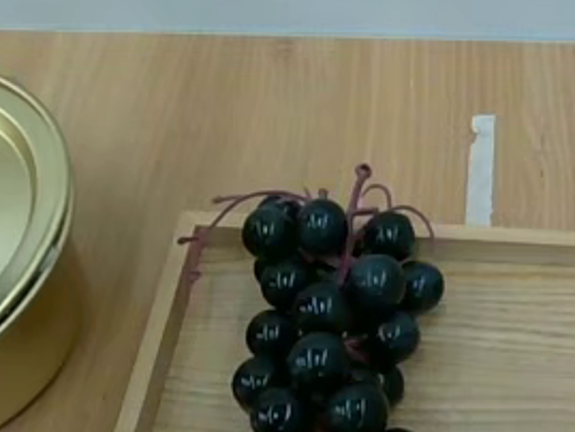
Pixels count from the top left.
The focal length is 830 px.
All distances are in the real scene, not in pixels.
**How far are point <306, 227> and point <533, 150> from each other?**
146 mm

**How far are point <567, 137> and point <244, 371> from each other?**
213 mm

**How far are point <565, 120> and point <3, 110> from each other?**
258 mm

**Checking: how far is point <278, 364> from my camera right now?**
294 mm

